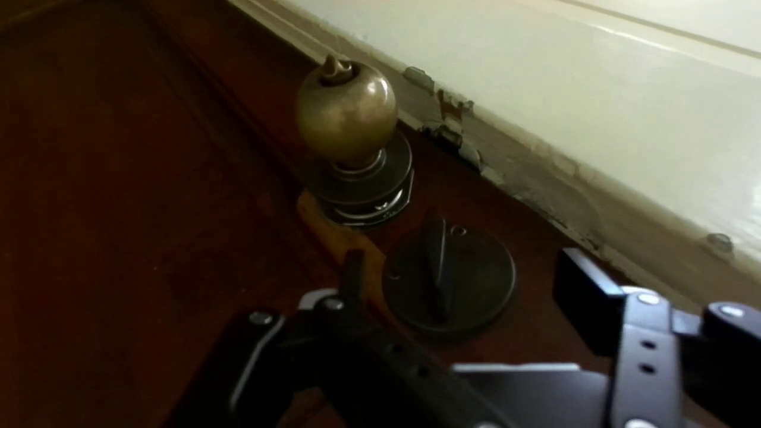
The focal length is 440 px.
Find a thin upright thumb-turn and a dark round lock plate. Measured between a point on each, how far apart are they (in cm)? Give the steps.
Thin upright thumb-turn: at (438, 262), depth ≈ 18.8 cm
Dark round lock plate: at (479, 286), depth ≈ 20.2 cm
Gap in the image plane ≈ 2.4 cm
Depth gap = 20.2 - 18.8 = 1.4 cm
Distance = √(gap in the image plane² + depth gap²) = √(2.4² + 1.4²) = 2.8 cm
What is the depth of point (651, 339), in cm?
9.6
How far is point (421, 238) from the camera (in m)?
0.222
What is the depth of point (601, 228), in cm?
21.3
